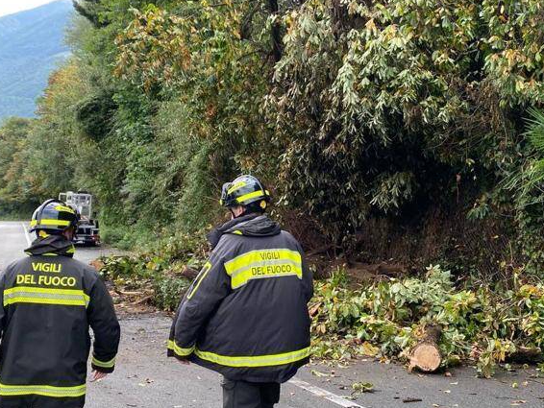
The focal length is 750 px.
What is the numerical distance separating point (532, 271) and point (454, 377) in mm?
2742

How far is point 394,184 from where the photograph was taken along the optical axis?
11.0m

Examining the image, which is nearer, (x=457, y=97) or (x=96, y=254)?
(x=457, y=97)

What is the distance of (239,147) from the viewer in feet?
51.2

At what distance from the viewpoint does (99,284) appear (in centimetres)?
419

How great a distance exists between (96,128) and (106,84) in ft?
6.06

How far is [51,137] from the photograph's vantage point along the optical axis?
1689 inches

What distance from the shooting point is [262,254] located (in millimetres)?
4064

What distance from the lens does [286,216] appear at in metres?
12.9

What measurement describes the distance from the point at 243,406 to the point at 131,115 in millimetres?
25790

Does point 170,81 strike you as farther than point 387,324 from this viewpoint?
Yes

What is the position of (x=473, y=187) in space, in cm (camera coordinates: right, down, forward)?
(294, -24, 1080)

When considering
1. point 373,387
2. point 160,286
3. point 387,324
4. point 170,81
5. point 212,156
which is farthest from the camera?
point 212,156

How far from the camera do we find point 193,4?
49.0 feet

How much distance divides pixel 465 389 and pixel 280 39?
26.2 ft

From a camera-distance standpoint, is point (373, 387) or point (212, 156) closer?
point (373, 387)

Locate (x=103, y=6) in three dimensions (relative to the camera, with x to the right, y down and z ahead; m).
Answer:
(-7.35, -8.67, 33.13)

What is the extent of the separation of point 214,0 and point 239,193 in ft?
37.9

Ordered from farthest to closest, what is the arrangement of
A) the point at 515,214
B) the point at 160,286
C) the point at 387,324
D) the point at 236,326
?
the point at 160,286, the point at 515,214, the point at 387,324, the point at 236,326

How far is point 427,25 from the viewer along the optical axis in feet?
29.7

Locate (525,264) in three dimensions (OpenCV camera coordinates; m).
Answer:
(3.29, 0.79, 9.60)

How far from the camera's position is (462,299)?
8156 millimetres

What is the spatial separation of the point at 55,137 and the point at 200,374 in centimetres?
3695
